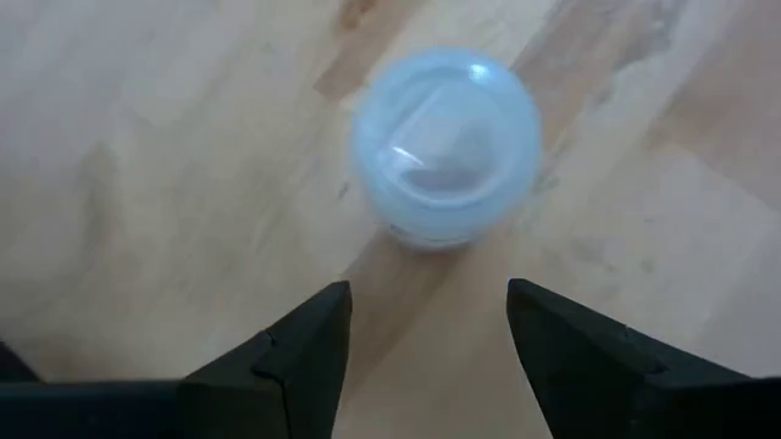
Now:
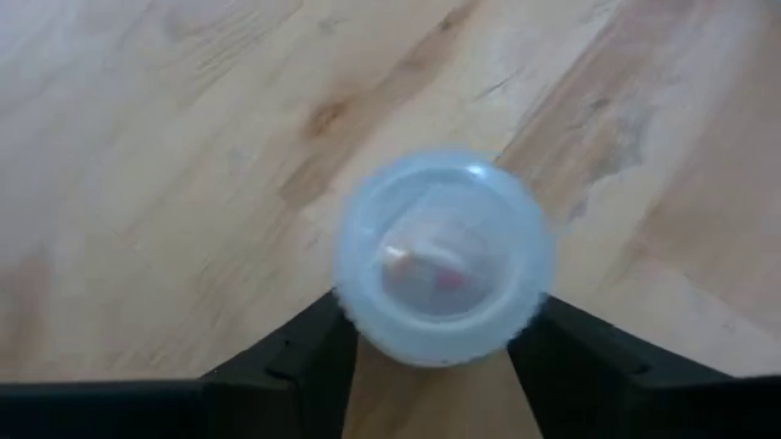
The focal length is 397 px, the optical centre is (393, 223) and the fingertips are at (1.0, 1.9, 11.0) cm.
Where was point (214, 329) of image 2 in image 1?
[263, 216]
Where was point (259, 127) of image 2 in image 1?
[291, 22]
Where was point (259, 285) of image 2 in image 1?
[303, 176]
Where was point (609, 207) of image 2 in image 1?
[635, 92]
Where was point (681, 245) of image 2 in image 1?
[700, 128]
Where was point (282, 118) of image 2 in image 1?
[314, 13]
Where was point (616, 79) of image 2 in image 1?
out of view
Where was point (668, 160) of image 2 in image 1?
[698, 44]
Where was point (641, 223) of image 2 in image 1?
[665, 107]
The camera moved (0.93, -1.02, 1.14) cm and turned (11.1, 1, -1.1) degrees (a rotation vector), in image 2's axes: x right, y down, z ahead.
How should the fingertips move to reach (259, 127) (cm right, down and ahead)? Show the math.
In image 1: (291, 22)
Lens distortion: small
Without the rotation = (291, 22) rotated by (-11.1, -1, 1.1) degrees = (294, 109)
Shift in x = 294 - 259 = 35 px
Pixels from centre = 294 - 393 = -99 px
Depth = (focal length × move right - pixels from centre × move ahead) / shift = (397 × 0.93 - (-99) × 1.14) / 35 = (369.21 - (-112.86)) / 35 = 482.07 / 35 = 13.8 cm
Right of the camera = (x - centre x) × depth / focal length = (259 - 393) × 13.8 / 397 = -4.7 cm
Down from the camera = (y - centre y) × depth / focal length = (127 - 223) × 13.8 / 397 = -3.3 cm
From the fingertips = (right, down, depth) - fingertips = (-4.7, -3.3, 13.8) - (1.0, 1.9, 11.0) = (-5.7, -5.2, 2.8) cm
Between the fingers? no
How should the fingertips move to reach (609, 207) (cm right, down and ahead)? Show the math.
In image 1: (635, 92)
Lens distortion: small
Without the rotation = (635, 92) rotated by (-11.1, -1, 1.1) degrees = (617, 178)
Shift in y = 178 - 207 = -29 px
Pixels from centre = 178 - 223 = -45 px
Depth = (focal length × move down - pixels from centre × move ahead) / shift = (397 × (-1.02) - (-45) × 1.14) / (-29) = (-404.94 - (-51.3)) / (-29) = -353.64 / (-29) = 12.2 cm
Right of the camera = (x - centre x) × depth / focal length = (609 - 393) × 12.2 / 397 = 6.6 cm
Down from the camera = (y - centre y) × depth / focal length = (207 - 223) × 12.2 / 397 = -0.5 cm
From the fingertips = (right, down, depth) - fingertips = (6.6, -0.5, 12.2) - (1.0, 1.9, 11.0) = (5.6, -2.4, 1.2) cm
Between the fingers? no
